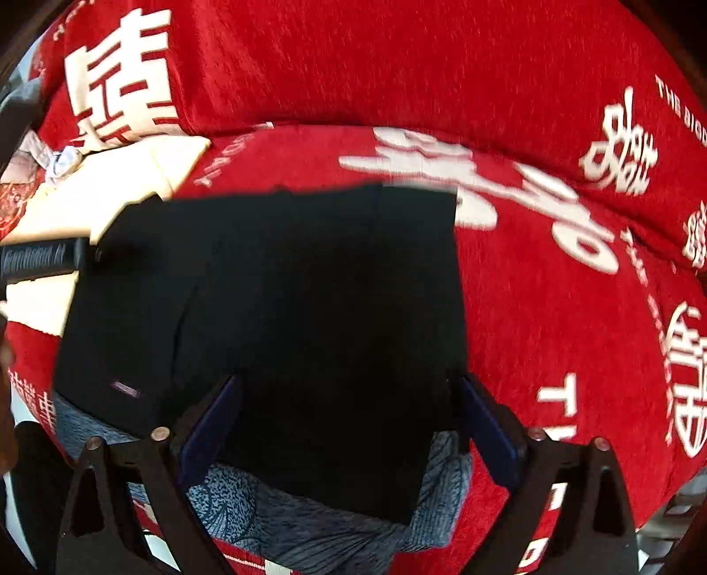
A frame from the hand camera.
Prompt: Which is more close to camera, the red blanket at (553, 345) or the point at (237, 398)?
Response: the point at (237, 398)

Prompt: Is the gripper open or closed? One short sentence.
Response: The gripper is open, with its two fingers spread wide apart.

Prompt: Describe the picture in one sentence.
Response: A gripper with two dark fingers reaches over a black folded cloth and a patterned blue-grey cloth on red fabric with white characters and lettering, with a pale yellow cloth to the left.

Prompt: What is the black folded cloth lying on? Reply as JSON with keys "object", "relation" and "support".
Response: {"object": "black folded cloth", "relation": "on", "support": "red fabric with white lettering"}

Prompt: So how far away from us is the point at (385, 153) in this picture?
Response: 0.288m

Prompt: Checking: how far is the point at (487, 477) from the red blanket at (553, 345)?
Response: 0.112m

